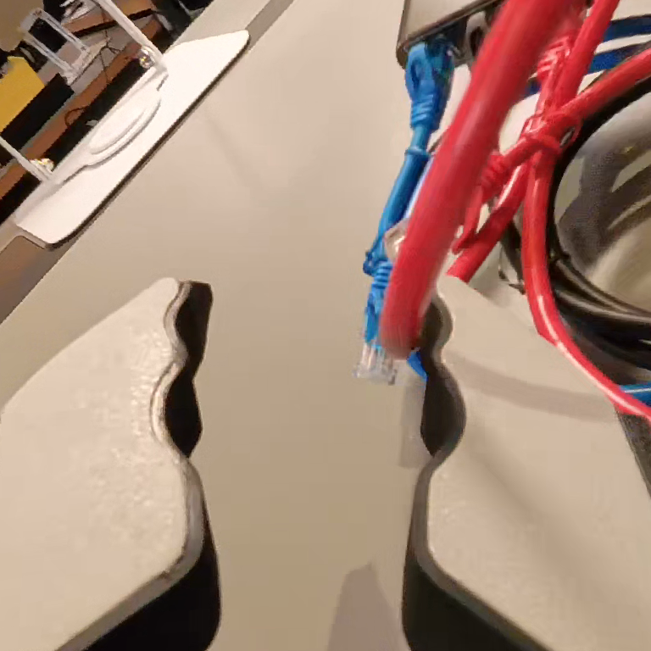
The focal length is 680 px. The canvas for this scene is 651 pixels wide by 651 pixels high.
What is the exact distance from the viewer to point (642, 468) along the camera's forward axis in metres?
0.084

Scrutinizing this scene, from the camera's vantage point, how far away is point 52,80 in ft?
5.391

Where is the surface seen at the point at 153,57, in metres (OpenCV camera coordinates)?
(-0.148, -0.228, 0.585)

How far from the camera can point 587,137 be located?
222 mm

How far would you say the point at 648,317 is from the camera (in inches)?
6.25

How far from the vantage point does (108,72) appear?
65.07 inches

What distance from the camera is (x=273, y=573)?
7.84 inches

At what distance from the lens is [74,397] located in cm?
9.4

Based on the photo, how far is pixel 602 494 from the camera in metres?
0.081

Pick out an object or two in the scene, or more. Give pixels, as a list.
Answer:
- loose blue plug [374, 360]
